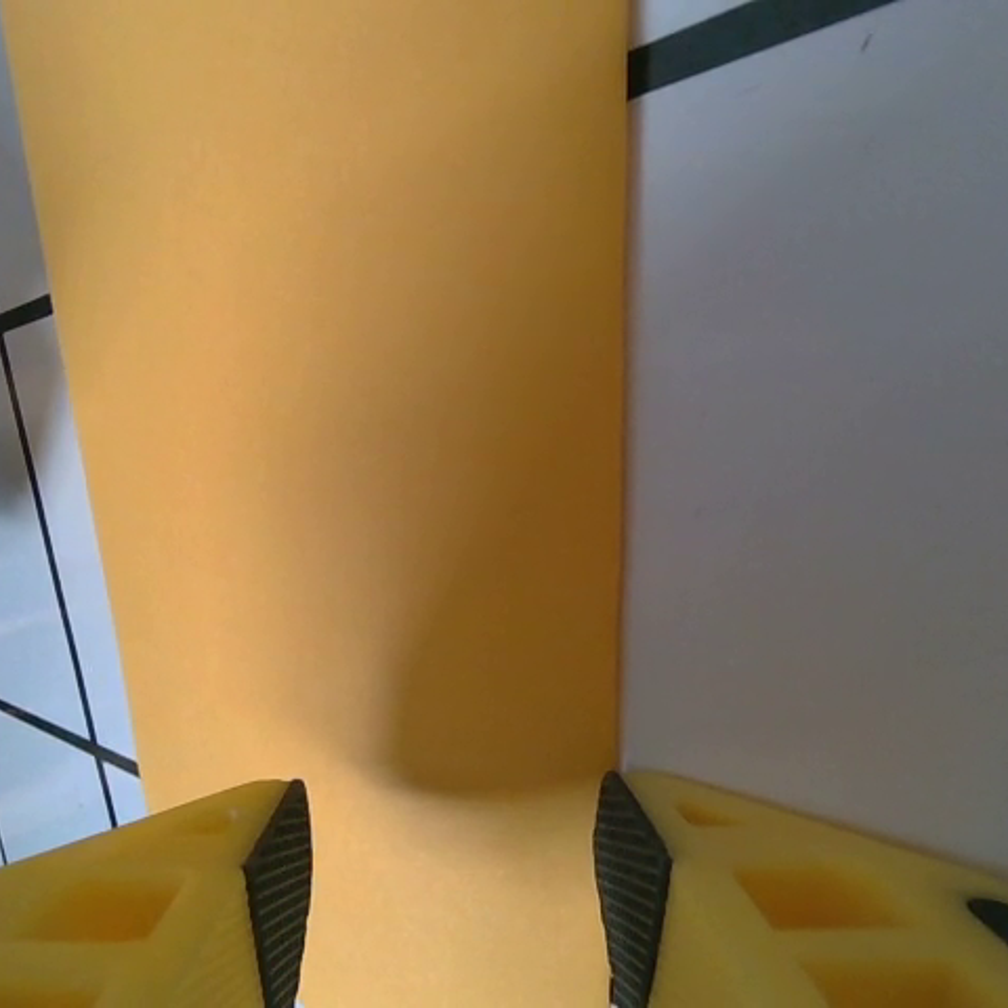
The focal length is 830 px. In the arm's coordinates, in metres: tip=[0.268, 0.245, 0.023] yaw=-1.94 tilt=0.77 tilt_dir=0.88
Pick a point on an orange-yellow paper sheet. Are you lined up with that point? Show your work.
Orange-yellow paper sheet: pixel (334, 219)
Where the gripper would land, going straight down: (489, 797)
Gap right in the picture ≈ -0.017 m
Gap up in the picture ≈ 0.065 m
Picture right, in the arm's axes = (cos(yaw), sin(yaw)) = (cos(-1.94), sin(-1.94)) = (-0.361, -0.933)
Picture up, in the arm's axes = (-sin(yaw), cos(yaw)) = (0.933, -0.361)
Move = gap right * picture right + gap up * picture up = -0.017 * (-0.361, -0.933) + 0.065 * (0.933, -0.361) = (0.067, -0.008) m
Target = tip + move = (0.268, 0.245) + (0.067, -0.008) = (0.335, 0.237) m
Length of the move = sqrt(0.067^2 + (-0.008)^2) = 0.067 m
Lined up (within 0.02 m)? 0.067 >= 0.02, so no
